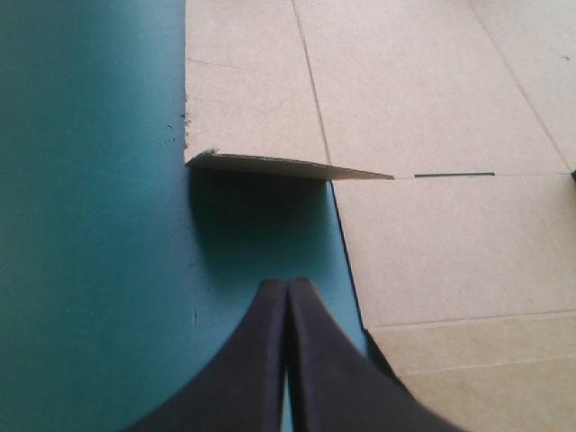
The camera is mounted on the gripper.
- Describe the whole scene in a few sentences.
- Flat tan sheets or panels that look like cardboard lie on a smooth, dark teal surface. One flap near the middle is lifted and casts a shadow on the teal below it. A dark, pointed shape, probably part of the gripper, sticks up from the bottom edge.
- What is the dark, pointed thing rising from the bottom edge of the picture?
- It looks like part of the gripper.
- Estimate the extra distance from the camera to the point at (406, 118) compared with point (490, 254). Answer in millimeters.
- roughly 57 millimetres
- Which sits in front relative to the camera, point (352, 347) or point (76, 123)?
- point (352, 347)
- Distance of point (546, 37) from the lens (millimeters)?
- roughly 399 millimetres
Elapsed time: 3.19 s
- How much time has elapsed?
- 3.19 s
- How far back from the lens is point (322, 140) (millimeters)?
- roughly 307 millimetres
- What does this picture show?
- It shows a close view of tan, cardboard-like panels on a teal surface, with one flap raised and a dark pointed shape in front.
